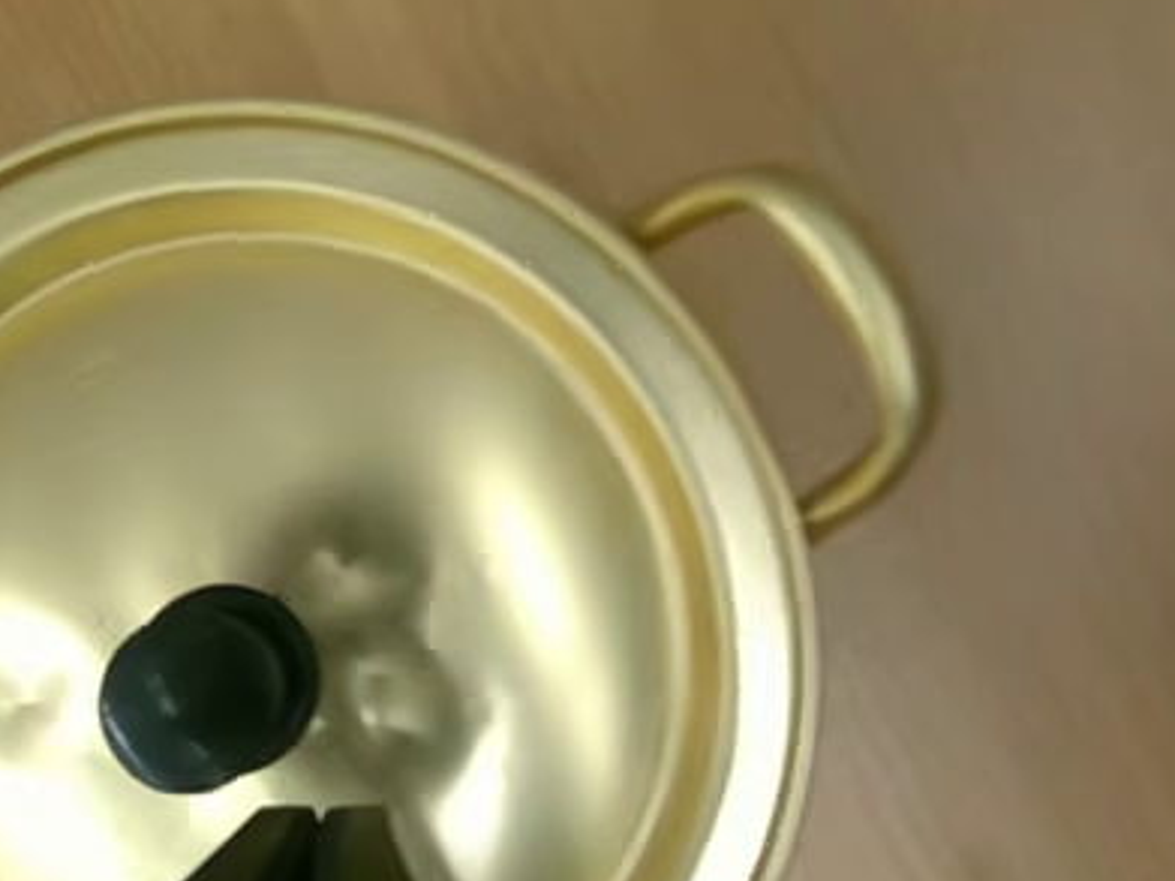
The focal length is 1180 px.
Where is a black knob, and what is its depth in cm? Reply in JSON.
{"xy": [211, 690], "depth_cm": 14.6}
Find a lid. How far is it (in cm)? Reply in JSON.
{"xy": [461, 434], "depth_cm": 17.5}
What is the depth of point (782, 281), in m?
0.238
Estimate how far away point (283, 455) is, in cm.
17.5
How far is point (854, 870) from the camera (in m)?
0.241
